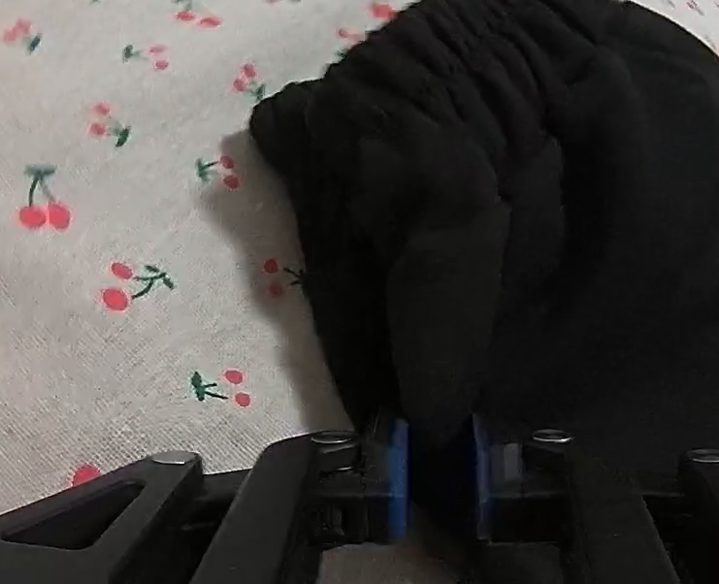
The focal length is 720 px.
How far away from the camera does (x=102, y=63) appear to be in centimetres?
17.2

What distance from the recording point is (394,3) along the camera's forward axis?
0.24 metres

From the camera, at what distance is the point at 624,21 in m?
0.20

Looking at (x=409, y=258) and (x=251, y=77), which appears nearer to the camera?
(x=409, y=258)

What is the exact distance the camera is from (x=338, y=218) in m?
0.16

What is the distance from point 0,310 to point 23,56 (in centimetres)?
7.0

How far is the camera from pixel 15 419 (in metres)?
0.13

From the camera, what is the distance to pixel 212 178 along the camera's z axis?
0.560ft

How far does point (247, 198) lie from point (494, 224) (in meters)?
0.06

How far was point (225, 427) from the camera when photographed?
14.2 cm

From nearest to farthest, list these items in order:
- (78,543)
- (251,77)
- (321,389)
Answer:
(78,543) < (321,389) < (251,77)

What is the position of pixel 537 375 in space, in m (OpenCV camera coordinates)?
(0.042, 0.021, 0.170)

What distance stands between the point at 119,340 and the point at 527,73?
0.373 ft

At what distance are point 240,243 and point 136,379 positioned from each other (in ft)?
0.14

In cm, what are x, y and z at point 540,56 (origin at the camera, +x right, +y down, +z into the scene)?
(4.6, -6.0, 17.5)

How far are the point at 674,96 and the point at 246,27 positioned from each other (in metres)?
0.13

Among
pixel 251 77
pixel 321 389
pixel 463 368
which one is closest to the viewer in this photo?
pixel 463 368

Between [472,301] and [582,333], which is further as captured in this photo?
[582,333]

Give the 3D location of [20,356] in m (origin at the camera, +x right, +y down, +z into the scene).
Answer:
(-0.067, 0.014, 0.132)

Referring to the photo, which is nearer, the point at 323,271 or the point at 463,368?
the point at 463,368

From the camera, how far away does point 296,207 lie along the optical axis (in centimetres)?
17.4

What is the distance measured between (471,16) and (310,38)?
0.06 m

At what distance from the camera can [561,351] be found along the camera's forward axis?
0.17m
